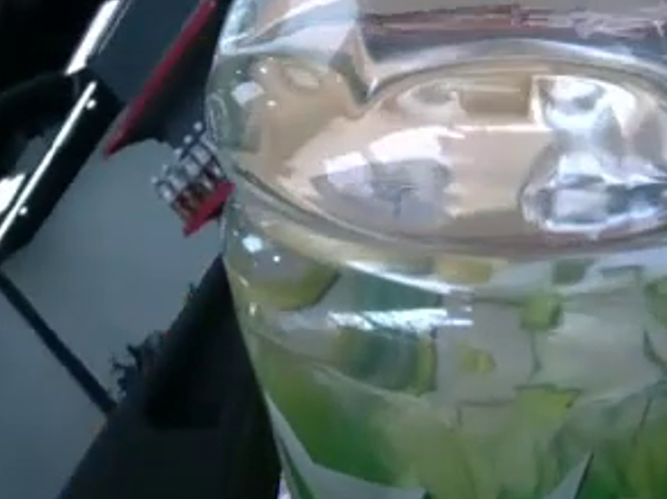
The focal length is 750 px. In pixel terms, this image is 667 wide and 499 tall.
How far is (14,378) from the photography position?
0.647 meters

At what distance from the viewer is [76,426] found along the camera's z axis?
65.6 cm

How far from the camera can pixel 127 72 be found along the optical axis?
2349 mm

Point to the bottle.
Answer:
[505,275]

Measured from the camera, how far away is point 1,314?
24.42 inches
